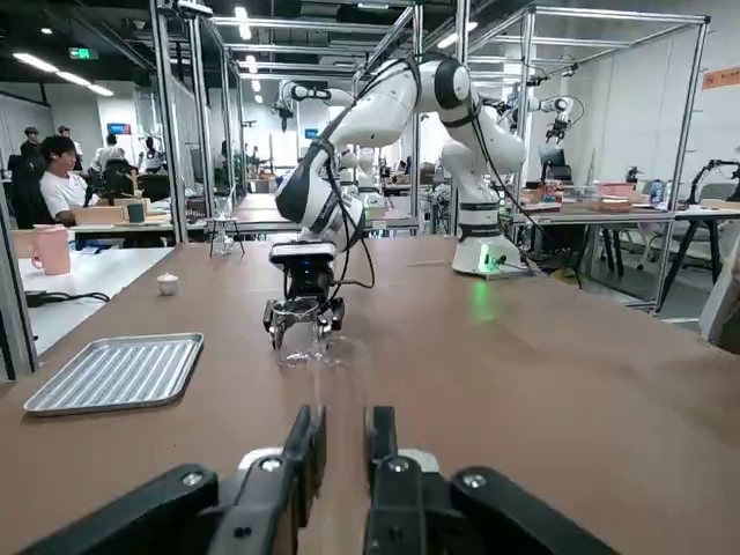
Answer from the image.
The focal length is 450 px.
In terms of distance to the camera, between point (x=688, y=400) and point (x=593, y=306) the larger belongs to point (x=593, y=306).
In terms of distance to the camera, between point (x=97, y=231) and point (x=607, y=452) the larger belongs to point (x=97, y=231).
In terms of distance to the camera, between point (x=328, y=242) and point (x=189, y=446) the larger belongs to point (x=328, y=242).
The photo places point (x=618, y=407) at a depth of 23.6 inches.
